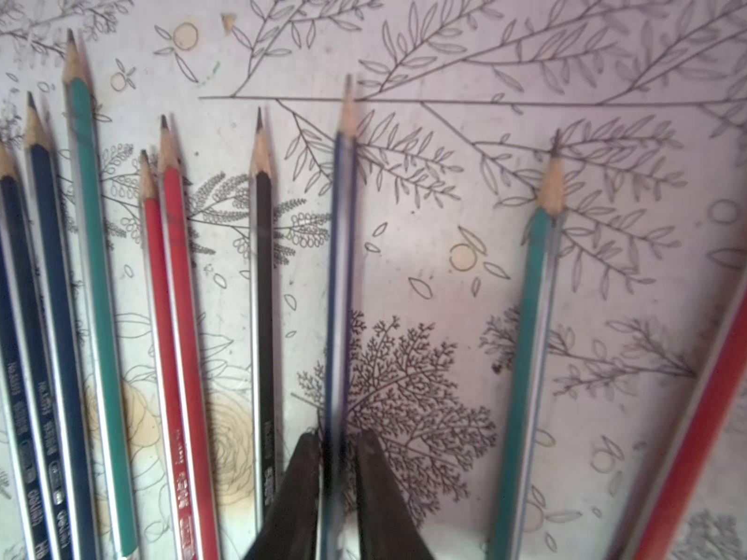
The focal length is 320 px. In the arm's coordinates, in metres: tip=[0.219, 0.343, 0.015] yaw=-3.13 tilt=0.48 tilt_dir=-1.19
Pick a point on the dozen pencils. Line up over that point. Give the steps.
Dozen pencils: at (174, 290)
Spot straight below the gripper: (337, 453)
Gap right in the image ≈ -0.052 m
Gap up in the image ≈ 0.046 m
Image right, in the arm's axes = (cos(yaw), sin(yaw)) = (cos(-3.13), sin(-3.13)) = (-1.000, -0.012)
Image up, in the arm's axes = (-sin(yaw), cos(yaw)) = (0.012, -1.000)
Move = gap right × image right + gap up × image up = -0.052 × (-1.000, -0.012) + 0.046 × (0.012, -1.000) = (0.053, -0.045) m
Goal = tip + move = (0.219, 0.343) + (0.053, -0.045) = (0.272, 0.298) m
Distance to move = √(0.053² + (-0.045)²) = 0.070 m
Lined up before moving (within 0.02 m)? 0.070 ≥ 0.02, so no
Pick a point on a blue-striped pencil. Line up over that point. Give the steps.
Blue-striped pencil: at (341, 266)
Spot straight below the gripper: (337, 453)
Gap right in the image ≈ 0.001 m
Gap up in the image ≈ 0.053 m
Image right, in the arm's axes = (cos(yaw), sin(yaw)) = (cos(-3.13), sin(-3.13)) = (-1.000, -0.012)
Image up, in the arm's axes = (-sin(yaw), cos(yaw)) = (0.012, -1.000)
Move = gap right × image right + gap up × image up = 0.001 × (-1.000, -0.012) + 0.053 × (0.012, -1.000) = (0.000, -0.053) m
Goal = tip + move = (0.219, 0.343) + (0.000, -0.053) = (0.219, 0.290) m
Distance to move = √(0.000² + (-0.053)²) = 0.053 m
Lined up before moving (within 0.02 m)? 0.053 ≥ 0.02, so no
